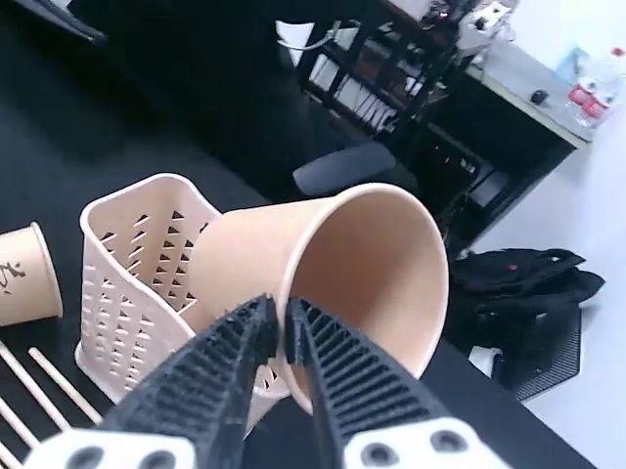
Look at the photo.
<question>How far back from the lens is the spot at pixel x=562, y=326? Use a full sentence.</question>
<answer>From where the picture was taken, the spot at pixel x=562, y=326 is about 1.097 m away.</answer>
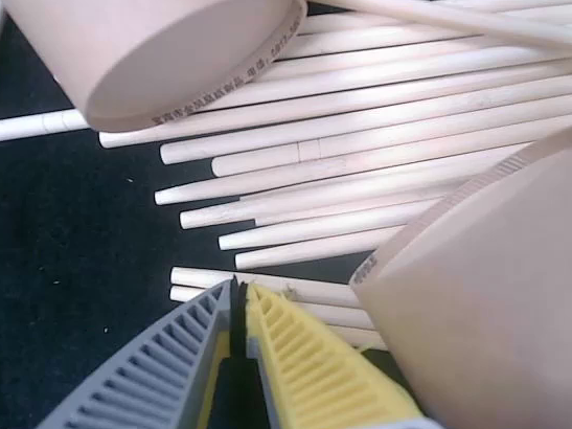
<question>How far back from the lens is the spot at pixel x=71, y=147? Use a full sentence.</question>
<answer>From where the picture was taken, the spot at pixel x=71, y=147 is about 0.146 m away.</answer>
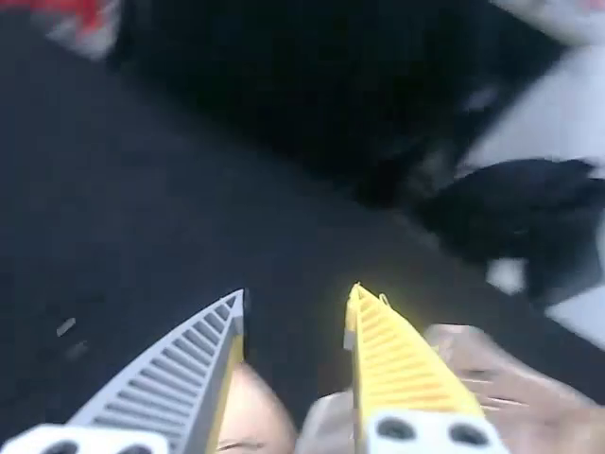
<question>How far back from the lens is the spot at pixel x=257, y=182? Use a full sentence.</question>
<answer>From where the picture was taken, the spot at pixel x=257, y=182 is about 0.442 m away.</answer>
